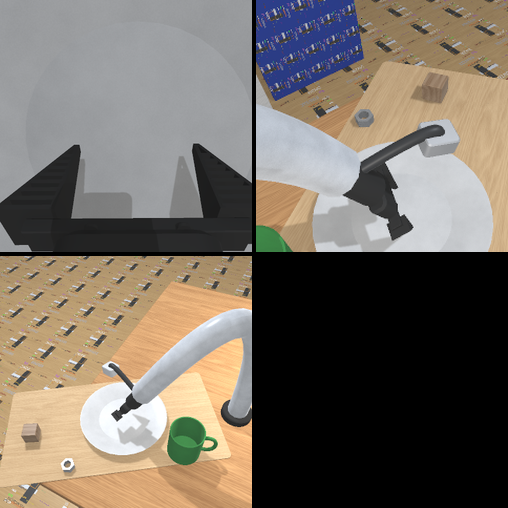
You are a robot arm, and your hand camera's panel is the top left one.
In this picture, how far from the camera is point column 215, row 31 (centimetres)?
around 14.6 centimetres
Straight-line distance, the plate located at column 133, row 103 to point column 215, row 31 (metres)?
around 0.064 metres
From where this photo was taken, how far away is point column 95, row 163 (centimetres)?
around 17.3 centimetres
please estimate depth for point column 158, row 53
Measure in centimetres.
around 15.4 centimetres
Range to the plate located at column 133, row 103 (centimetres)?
around 16.2 centimetres
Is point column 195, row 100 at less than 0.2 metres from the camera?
yep
